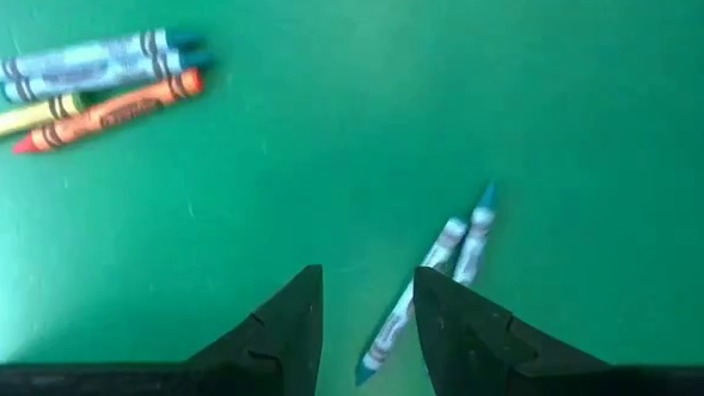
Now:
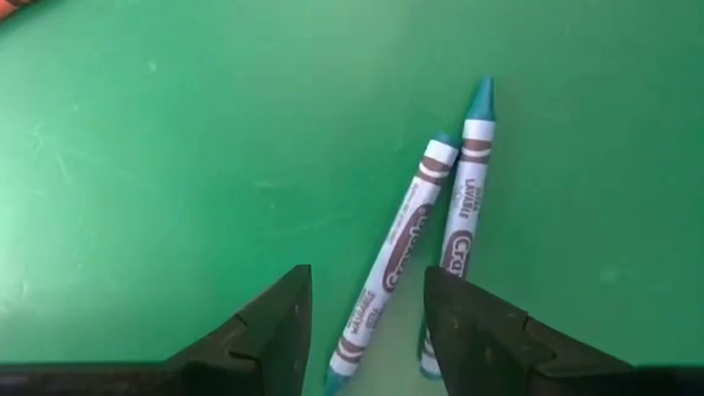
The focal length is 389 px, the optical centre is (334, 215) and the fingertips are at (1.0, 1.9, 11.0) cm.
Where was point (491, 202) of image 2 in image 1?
[487, 269]
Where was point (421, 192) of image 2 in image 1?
[439, 253]
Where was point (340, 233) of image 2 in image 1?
[379, 274]
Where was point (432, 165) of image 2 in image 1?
[447, 237]
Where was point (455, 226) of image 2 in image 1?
[459, 278]
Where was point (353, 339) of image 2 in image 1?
[382, 345]
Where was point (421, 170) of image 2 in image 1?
[439, 239]
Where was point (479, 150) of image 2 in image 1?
[482, 230]
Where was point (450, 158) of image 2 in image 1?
[459, 234]
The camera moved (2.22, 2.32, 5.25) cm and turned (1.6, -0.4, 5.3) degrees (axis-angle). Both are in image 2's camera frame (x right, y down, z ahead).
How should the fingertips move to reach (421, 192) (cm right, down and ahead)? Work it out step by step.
Same point in image 1: (439, 253)
Lens distortion: small
Corrected for the turn = (439, 253) rotated by (-1.6, 0.4, -5.3) degrees = (446, 254)
Disparity in y = 254 - 192 = 62 px
Pixels from centre = 254 - 215 = 39 px
Depth = (focal length * move down - pixels from centre * move ahead) / disparity = (389 * 2.32 - 39 * 5.25) / 62 = (902.48 - 204.75) / 62 = 697.73 / 62 = 11.3 cm
Right of the camera = (x - centre x) * depth / focal length = (421 - 334) * 11.3 / 389 = 2.5 cm
Down from the camera = (y - centre y) * depth / focal length = (192 - 215) * 11.3 / 389 = -0.7 cm
From the fingertips = (right, down, depth) - fingertips = (2.5, -0.7, 11.3) - (1.0, 1.9, 11.0) = (1.5, -2.6, 0.3) cm
Is that point where the fingertips would close? no
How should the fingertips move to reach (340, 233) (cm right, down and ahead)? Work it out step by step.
Same point in image 1: (379, 274)
Lens distortion: small
Corrected for the turn = (379, 274) rotated by (-1.6, 0.4, -5.3) degrees = (388, 281)
Disparity in x = 388 - 340 = 48 px
Pixels from centre = 388 - 334 = 54 px
Depth = (focal length * move right - pixels from centre * move ahead) / disparity = (389 * 2.22 - 54 * 5.25) / 48 = (863.58 - 283.5) / 48 = 580.08 / 48 = 12.1 cm
Right of the camera = (x - centre x) * depth / focal length = (340 - 334) * 12.1 / 389 = 0.2 cm
Down from the camera = (y - centre y) * depth / focal length = (233 - 215) * 12.1 / 389 = 0.6 cm
From the fingertips = (right, down, depth) - fingertips = (0.2, 0.6, 12.1) - (1.0, 1.9, 11.0) = (-0.8, -1.3, 1.1) cm
Is that point where the fingertips would close? no
